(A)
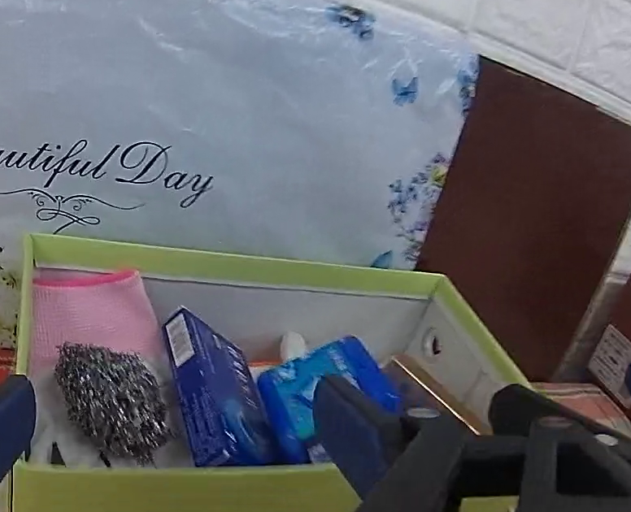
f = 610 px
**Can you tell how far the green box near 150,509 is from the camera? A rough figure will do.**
The z-distance from the camera to the green box near 150,509 is 21 centimetres.

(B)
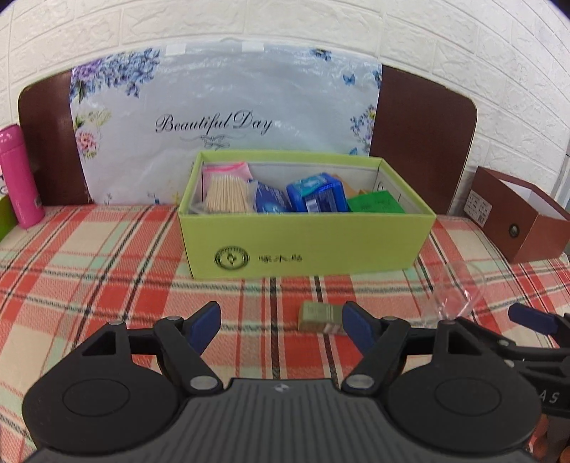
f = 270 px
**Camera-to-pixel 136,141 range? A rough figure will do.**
Pixel 136,141 appears at a camera distance of 34 centimetres.

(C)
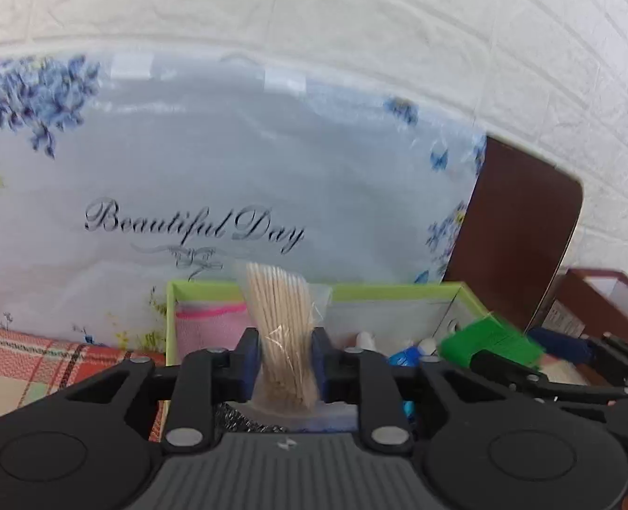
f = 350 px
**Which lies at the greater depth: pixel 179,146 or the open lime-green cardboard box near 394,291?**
As for pixel 179,146 and the open lime-green cardboard box near 394,291, the farther away is the open lime-green cardboard box near 394,291.

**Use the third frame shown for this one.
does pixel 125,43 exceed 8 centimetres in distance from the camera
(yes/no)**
Yes.

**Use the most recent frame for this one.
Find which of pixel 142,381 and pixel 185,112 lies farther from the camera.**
Between pixel 142,381 and pixel 185,112, the greater distance from the camera belongs to pixel 185,112.

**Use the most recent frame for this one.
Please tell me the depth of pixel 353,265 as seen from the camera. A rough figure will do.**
Relative to the camera, pixel 353,265 sits at a depth of 30 centimetres.

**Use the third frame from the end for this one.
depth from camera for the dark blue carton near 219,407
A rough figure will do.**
The distance between the lens and the dark blue carton near 219,407 is 27 centimetres.

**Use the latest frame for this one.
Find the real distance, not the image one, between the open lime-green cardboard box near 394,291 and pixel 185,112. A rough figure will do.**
Straight-line distance, the open lime-green cardboard box near 394,291 to pixel 185,112: 23 centimetres.

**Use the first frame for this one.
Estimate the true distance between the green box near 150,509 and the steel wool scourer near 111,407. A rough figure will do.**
The straight-line distance between the green box near 150,509 and the steel wool scourer near 111,407 is 6 centimetres.

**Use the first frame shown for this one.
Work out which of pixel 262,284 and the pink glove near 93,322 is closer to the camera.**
Looking at pixel 262,284 and the pink glove near 93,322, the camera sits closer to the pink glove near 93,322.

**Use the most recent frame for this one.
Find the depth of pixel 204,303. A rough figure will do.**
From the lens, pixel 204,303 is about 26 centimetres away.

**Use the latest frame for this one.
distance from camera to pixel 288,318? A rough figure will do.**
Relative to the camera, pixel 288,318 sits at a depth of 15 centimetres.

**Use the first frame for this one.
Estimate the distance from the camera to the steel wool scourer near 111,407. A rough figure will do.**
The steel wool scourer near 111,407 lies at roughly 25 centimetres from the camera.

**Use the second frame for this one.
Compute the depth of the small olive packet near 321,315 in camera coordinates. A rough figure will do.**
The distance from the camera to the small olive packet near 321,315 is 24 centimetres.

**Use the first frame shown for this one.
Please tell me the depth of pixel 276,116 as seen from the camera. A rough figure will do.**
The z-distance from the camera to pixel 276,116 is 34 centimetres.

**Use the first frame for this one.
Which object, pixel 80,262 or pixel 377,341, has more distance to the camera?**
Checking pixel 80,262 against pixel 377,341, the farther from the camera turns out to be pixel 377,341.

